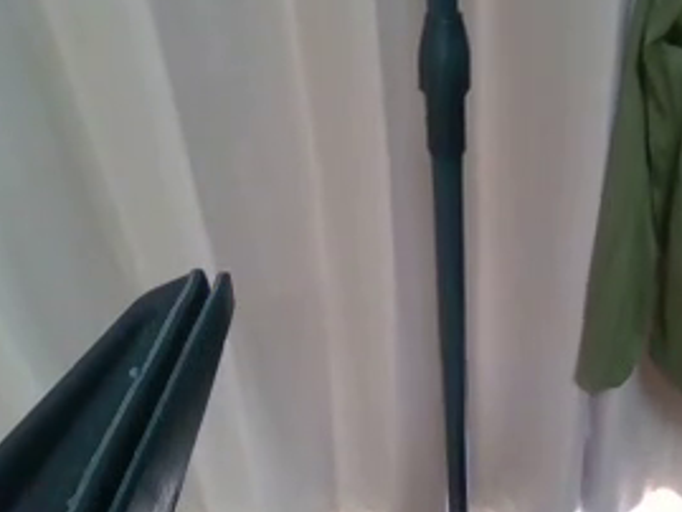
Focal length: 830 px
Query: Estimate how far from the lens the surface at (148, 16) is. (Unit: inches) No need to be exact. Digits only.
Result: 28
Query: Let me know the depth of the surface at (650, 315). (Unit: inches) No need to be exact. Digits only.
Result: 31
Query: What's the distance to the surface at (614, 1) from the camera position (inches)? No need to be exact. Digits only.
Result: 27
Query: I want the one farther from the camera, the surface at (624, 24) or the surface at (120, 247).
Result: surface at (120, 247)
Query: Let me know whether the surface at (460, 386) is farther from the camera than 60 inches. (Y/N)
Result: N
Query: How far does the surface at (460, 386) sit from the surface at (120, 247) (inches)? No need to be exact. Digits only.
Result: 15
